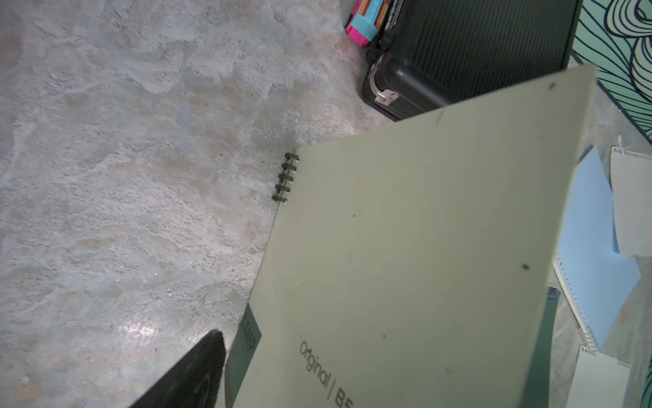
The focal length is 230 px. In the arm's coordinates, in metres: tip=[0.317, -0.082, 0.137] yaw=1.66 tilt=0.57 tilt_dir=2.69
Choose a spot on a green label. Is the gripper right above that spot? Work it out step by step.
Green label: pixel (248, 336)
Where the gripper would land: (278, 265)
Offset right in the picture ≈ -0.027 m
Offset up in the picture ≈ -0.047 m
Picture right, in the arm's axes = (cos(yaw), sin(yaw)) = (cos(1.66), sin(1.66)) = (-0.089, 0.996)
Picture up, in the arm's axes = (-sin(yaw), cos(yaw)) = (-0.996, -0.089)
Move = offset right × picture right + offset up × picture up = -0.027 × (-0.089, 0.996) + (-0.047) × (-0.996, -0.089) = (0.049, -0.023) m
Target = tip + move = (0.317, -0.082) + (0.049, -0.023) = (0.366, -0.105) m
Distance to move = √(0.049² + (-0.023)²) = 0.054 m
Lined up (within 0.02 m)? 0.054 ≥ 0.02, so no
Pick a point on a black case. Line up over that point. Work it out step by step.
Black case: pixel (451, 50)
Where the gripper would land: (278, 265)
Offset right in the picture ≈ 0.143 m
Offset up in the picture ≈ 0.183 m
Picture right, in the arm's axes = (cos(yaw), sin(yaw)) = (cos(1.66), sin(1.66)) = (-0.089, 0.996)
Picture up, in the arm's axes = (-sin(yaw), cos(yaw)) = (-0.996, -0.089)
Move = offset right × picture right + offset up × picture up = 0.143 × (-0.089, 0.996) + 0.183 × (-0.996, -0.089) = (-0.195, 0.126) m
Target = tip + move = (0.317, -0.082) + (-0.195, 0.126) = (0.122, 0.044) m
Distance to move = √((-0.195)² + 0.126²) = 0.232 m
Lined up before moving (within 0.02 m)? 0.232 ≥ 0.02, so no
